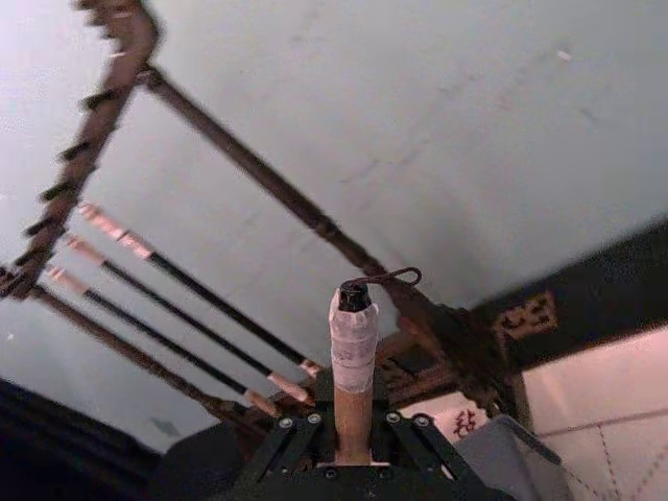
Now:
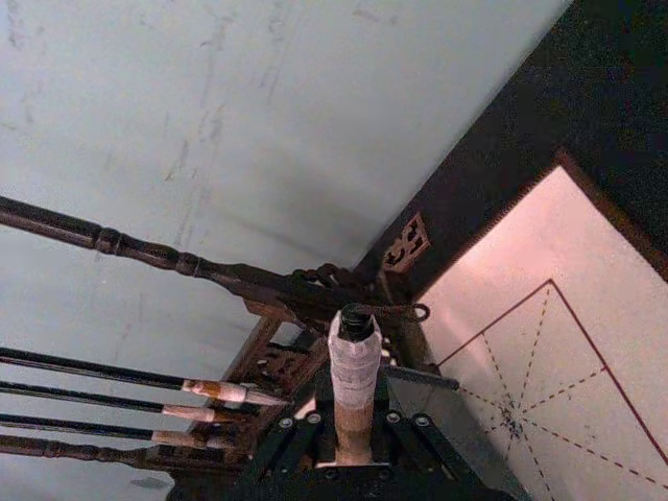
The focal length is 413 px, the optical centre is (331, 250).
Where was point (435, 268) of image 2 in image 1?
[557, 349]
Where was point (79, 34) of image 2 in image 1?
[347, 50]
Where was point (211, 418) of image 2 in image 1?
[303, 398]
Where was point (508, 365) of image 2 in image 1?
[623, 466]
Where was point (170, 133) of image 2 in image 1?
[370, 147]
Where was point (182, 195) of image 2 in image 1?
[348, 199]
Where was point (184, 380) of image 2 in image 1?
[304, 357]
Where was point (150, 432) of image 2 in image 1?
[244, 388]
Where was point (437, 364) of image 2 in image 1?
[539, 435]
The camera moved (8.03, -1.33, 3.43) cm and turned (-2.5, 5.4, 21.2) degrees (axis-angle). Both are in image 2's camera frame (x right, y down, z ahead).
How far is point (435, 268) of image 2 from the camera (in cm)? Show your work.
In image 1: (557, 349)
Lens distortion: small
Without the rotation = (557, 349) rotated by (2.5, -5.4, -21.2) degrees = (524, 250)
Disparity in x = 524 - 435 = 89 px
Pixels from centre = 524 - 331 = 193 px
Depth = (focal length * move right - pixels from centre * move ahead) / disparity = (413 * 8.03 - 193 * 3.43) / 89 = (3316.39 - 661.99) / 89 = 2654.4 / 89 = 29.8 cm
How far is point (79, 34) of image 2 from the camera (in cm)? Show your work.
In image 1: (347, 50)
Lens distortion: small
Without the rotation = (347, 50) rotated by (2.5, -5.4, -21.2) degrees = (230, 41)
Disparity in x = 230 - 79 = 151 px
Pixels from centre = 230 - 331 = -101 px
Depth = (focal length * move right - pixels from centre * move ahead) / disparity = (413 * 8.03 - (-101) * 3.43) / 151 = (3316.39 - (-346.43)) / 151 = 3662.82 / 151 = 24.3 cm
